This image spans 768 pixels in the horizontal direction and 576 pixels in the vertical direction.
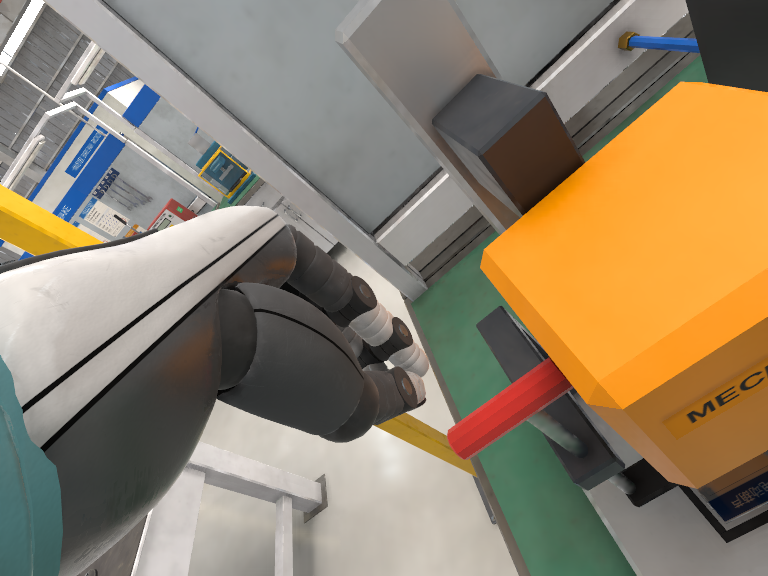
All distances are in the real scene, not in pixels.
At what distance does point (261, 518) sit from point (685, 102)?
7.941 ft

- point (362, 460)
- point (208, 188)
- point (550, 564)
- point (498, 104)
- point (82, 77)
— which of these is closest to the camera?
point (498, 104)

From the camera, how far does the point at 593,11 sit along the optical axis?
0.553m

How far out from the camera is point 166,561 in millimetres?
1220

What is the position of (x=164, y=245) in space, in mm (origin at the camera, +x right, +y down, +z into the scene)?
(-45, -9, 80)

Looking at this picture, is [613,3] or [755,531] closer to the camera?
[755,531]

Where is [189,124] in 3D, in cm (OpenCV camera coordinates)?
(-150.7, -126.7, 302.9)

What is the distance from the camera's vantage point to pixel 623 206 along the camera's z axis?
6.41 inches

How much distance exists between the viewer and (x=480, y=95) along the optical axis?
0.714ft

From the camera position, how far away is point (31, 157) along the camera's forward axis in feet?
8.462

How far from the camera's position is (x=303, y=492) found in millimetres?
1775

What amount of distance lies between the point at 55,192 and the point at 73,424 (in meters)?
8.614

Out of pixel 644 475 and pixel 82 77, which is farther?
pixel 82 77

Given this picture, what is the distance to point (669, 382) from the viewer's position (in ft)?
0.414

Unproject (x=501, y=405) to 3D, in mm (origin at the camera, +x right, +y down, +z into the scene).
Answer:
(60, 60, 198)

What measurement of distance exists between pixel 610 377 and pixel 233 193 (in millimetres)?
3035

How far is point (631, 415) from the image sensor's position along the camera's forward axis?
13.3 cm

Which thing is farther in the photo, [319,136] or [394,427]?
[394,427]

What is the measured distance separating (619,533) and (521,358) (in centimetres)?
18.5

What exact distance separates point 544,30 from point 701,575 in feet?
2.085

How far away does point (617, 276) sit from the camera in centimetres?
14.8

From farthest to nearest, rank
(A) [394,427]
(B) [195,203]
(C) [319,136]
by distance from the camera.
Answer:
(B) [195,203] > (A) [394,427] > (C) [319,136]

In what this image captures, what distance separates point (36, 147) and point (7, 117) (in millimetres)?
16918
